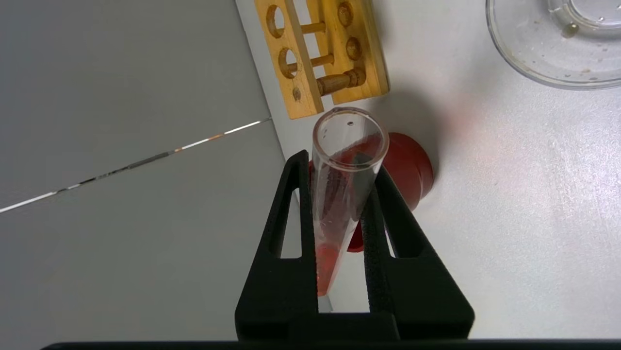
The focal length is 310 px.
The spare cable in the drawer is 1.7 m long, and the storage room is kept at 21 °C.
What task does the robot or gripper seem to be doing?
Handling a clear tube

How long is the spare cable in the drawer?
1.7 m

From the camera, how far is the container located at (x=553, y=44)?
17.6 cm.

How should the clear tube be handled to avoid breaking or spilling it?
Grip it gently and keep it steady

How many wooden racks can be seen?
One

